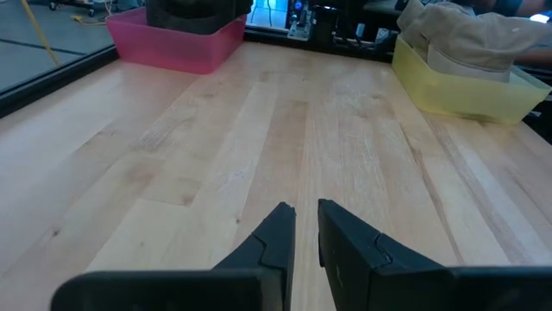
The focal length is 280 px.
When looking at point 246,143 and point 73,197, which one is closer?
point 73,197

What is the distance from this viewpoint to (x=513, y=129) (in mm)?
452

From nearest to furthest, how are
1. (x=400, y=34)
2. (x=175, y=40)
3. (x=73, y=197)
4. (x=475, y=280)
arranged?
(x=475, y=280) → (x=73, y=197) → (x=175, y=40) → (x=400, y=34)

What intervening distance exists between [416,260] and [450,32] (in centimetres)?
54.0

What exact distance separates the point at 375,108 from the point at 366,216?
249mm

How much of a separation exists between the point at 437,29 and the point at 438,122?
173 mm

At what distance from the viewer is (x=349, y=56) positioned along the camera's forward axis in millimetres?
670

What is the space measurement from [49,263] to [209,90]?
310 mm

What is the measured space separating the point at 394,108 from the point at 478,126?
13.3 cm

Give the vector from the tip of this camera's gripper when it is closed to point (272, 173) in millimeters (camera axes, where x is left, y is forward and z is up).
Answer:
(16, 187, 4)

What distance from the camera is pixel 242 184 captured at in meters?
0.278

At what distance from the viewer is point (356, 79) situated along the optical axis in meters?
0.550

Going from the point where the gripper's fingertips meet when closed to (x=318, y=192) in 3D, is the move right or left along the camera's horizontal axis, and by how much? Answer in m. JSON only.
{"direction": "right", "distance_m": 0.031}

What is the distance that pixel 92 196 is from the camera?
9.60 inches

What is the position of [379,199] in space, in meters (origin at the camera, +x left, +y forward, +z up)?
(-0.104, 0.284, -0.041)

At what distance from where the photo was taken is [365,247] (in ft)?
0.221

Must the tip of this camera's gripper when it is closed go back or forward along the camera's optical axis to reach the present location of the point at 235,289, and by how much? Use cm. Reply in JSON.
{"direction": "back", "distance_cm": 7.4}

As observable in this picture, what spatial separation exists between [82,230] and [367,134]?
337 mm

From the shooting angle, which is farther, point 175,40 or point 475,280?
point 175,40

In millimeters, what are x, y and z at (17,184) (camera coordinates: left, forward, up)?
(231, 245, -23)

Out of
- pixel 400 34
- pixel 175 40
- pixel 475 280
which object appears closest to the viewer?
pixel 475 280

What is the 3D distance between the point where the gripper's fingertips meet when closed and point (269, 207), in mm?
152

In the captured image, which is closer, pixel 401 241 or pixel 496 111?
pixel 401 241

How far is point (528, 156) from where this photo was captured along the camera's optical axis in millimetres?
386

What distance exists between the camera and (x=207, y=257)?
21.0cm

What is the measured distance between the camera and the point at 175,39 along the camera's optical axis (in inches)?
17.29

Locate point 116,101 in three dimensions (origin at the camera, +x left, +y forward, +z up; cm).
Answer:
(22.2, 38.1, 7.8)
